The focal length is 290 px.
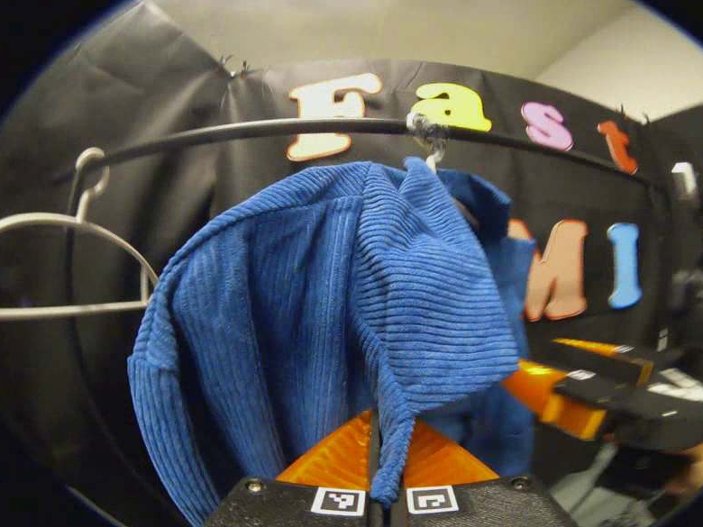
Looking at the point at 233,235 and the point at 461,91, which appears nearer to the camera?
the point at 233,235

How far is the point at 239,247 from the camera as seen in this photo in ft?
0.35

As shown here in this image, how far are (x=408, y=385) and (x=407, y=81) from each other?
0.89 meters

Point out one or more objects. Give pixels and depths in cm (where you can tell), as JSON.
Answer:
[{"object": "blue corduroy jacket", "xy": [312, 292], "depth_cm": 11.8}, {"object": "empty white hanger", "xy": [50, 265]}, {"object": "black rail", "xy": [258, 130], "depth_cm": 21.6}]

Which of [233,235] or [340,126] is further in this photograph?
[340,126]

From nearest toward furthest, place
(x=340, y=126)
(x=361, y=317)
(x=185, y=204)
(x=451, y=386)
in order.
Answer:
1. (x=451, y=386)
2. (x=361, y=317)
3. (x=340, y=126)
4. (x=185, y=204)

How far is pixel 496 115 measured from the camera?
2.164 feet

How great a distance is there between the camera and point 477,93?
0.67 metres

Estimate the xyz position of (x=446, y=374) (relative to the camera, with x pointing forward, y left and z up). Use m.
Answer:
(0.092, -0.033, -0.045)

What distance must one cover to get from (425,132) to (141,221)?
1.842 ft

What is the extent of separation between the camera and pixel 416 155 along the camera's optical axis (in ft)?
2.15

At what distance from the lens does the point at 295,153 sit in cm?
67.8

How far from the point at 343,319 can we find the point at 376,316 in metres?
0.02

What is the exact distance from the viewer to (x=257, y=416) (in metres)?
0.10

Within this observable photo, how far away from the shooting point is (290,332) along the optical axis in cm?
12.2

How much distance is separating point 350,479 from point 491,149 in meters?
0.81

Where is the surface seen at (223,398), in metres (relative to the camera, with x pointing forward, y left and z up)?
(0.099, 0.055, -0.062)

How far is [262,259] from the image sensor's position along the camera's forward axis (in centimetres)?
11.6
